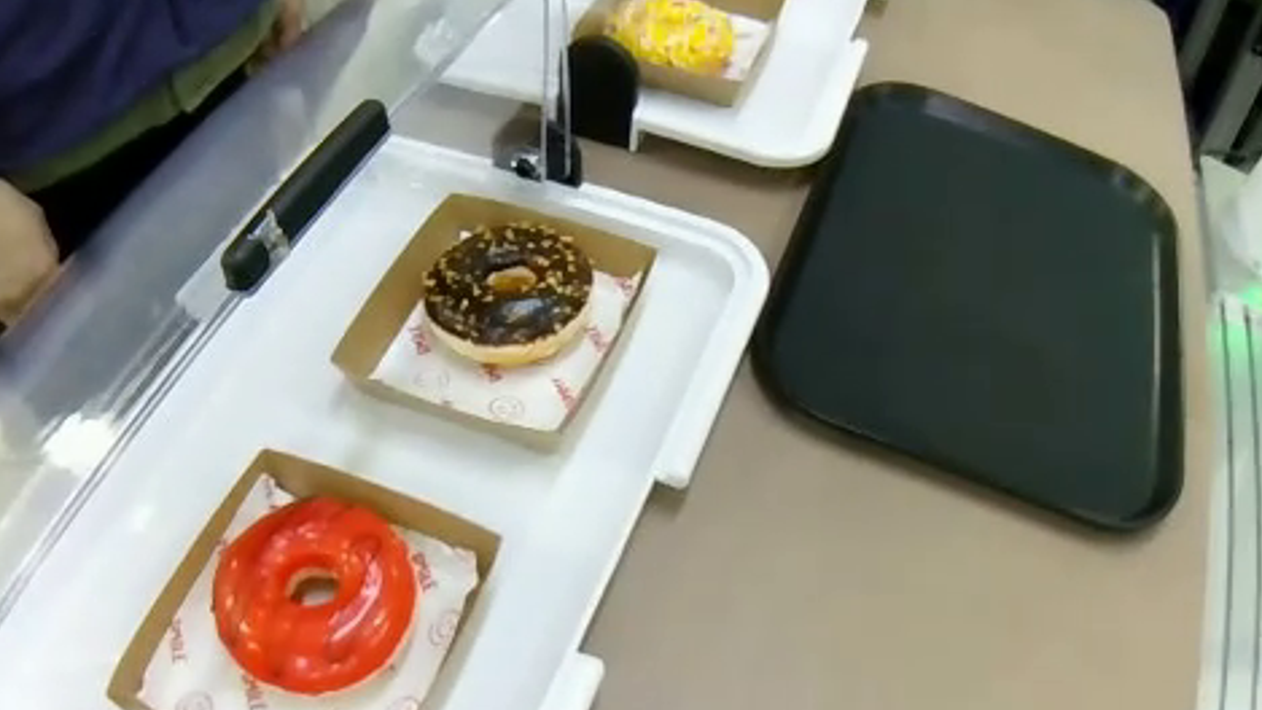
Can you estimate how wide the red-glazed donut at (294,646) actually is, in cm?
9.1 centimetres
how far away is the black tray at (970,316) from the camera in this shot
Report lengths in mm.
556 millimetres
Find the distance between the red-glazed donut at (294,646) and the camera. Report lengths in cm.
39.9 centimetres
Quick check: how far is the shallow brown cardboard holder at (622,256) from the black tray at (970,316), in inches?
8.5 inches
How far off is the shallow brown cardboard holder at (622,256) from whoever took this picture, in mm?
549 millimetres
